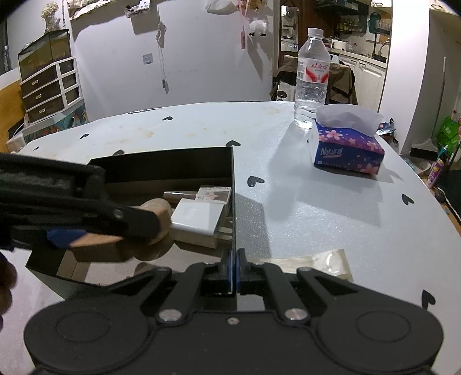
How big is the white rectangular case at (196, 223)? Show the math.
Physical size ~ 4.8 cm
Endpoints: (193, 245), (201, 200)
Size in pixels = sqrt((201 - 193)**2 + (245 - 200)**2) = 46 px
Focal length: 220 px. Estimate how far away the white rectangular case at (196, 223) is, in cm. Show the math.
Distance from the camera = focal length * physical size / size in pixels = 220 * 4.8 / 46 = 23.0 cm
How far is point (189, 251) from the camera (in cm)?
21.8
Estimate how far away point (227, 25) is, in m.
0.795
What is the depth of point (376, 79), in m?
1.346
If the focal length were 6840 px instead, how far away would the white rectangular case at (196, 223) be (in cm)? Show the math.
Distance from the camera = focal length * physical size / size in pixels = 6840 * 4.8 / 46 = 713.7 cm
